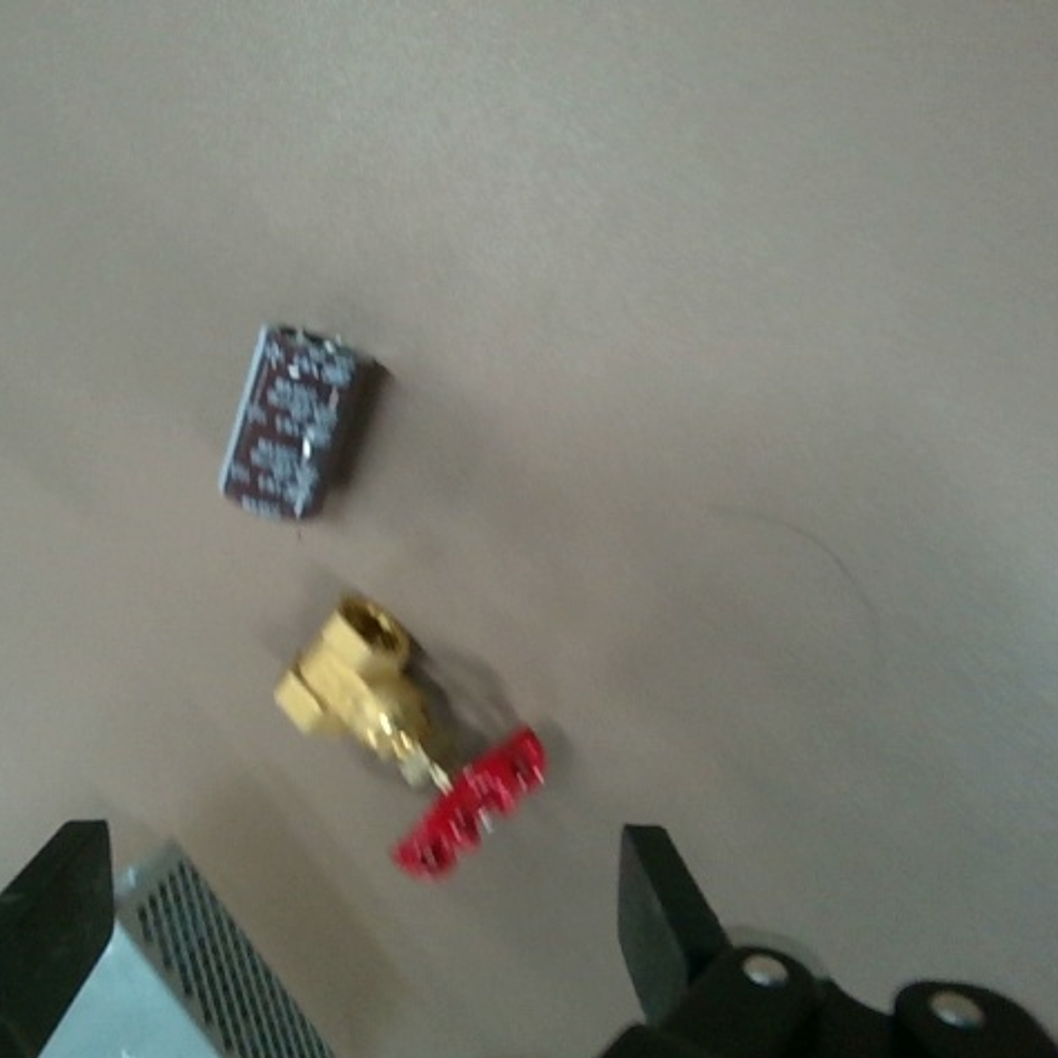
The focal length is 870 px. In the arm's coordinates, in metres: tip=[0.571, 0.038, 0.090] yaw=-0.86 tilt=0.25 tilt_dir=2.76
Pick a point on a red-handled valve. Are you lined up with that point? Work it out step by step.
Red-handled valve: at (488, 789)
Where the gripper would land: (456, 690)
Error right in the picture ≈ 0.016 m
Error up in the picture ≈ -0.010 m
Picture right, in the arm's axes = (cos(yaw), sin(yaw)) = (cos(-0.86), sin(-0.86)) = (0.652, -0.758)
Picture up, in the arm's axes = (-sin(yaw), cos(yaw)) = (0.758, 0.652)
Move = error right × picture right + error up × picture up = 0.016 × (0.652, -0.758) + (-0.010) × (0.758, 0.652) = (0.003, -0.019) m
New position = tip + move = (0.571, 0.038) + (0.003, -0.019) = (0.574, 0.019) m
Length of the move = √(0.003² + (-0.019)²) = 0.019 m
Lined up (within 0.02 m)? 0.019 < 0.02, so yes
